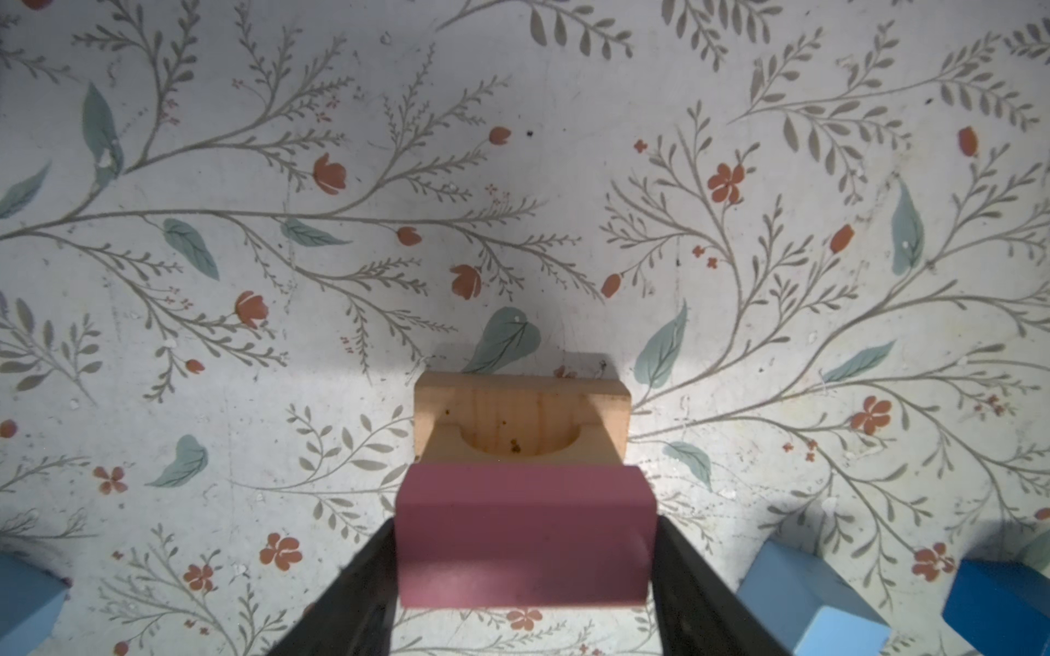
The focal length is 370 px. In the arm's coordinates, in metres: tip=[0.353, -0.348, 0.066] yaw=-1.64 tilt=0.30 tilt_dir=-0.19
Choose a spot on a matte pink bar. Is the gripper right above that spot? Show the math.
Matte pink bar: pixel (512, 534)
Going straight down, the gripper lands at: (522, 541)
Gap right in the picture ≈ -0.003 m
Gap up in the picture ≈ 0.009 m
Picture right, in the arm's axes = (cos(yaw), sin(yaw)) = (cos(-1.64), sin(-1.64)) = (-0.069, -0.998)
Picture up, in the arm's axes = (-sin(yaw), cos(yaw)) = (0.998, -0.069)
Move = gap right × picture right + gap up × picture up = -0.003 × (-0.069, -0.998) + 0.009 × (0.998, -0.069) = (0.009, 0.002) m
New position = tip + move = (0.353, -0.348) + (0.009, 0.002) = (0.362, -0.346) m
Distance to move = √(0.009² + 0.002²) = 0.009 m
Lined up (within 0.02 m)? 0.009 < 0.02, so yes
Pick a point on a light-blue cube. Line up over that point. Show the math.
Light-blue cube: pixel (807, 607)
Going straight down, the gripper lands at: (522, 541)
Gap right in the picture ≈ 0.104 m
Gap up in the picture ≈ -0.049 m
Picture right, in the arm's axes = (cos(yaw), sin(yaw)) = (cos(-1.64), sin(-1.64)) = (-0.069, -0.998)
Picture up, in the arm's axes = (-sin(yaw), cos(yaw)) = (0.998, -0.069)
Move = gap right × picture right + gap up × picture up = 0.104 × (-0.069, -0.998) + (-0.049) × (0.998, -0.069) = (-0.056, -0.100) m
New position = tip + move = (0.353, -0.348) + (-0.056, -0.100) = (0.297, -0.448) m
Distance to move = √((-0.056)² + (-0.100)²) = 0.115 m
Already lined up (within 0.02 m)? 0.115 ≥ 0.02, so no
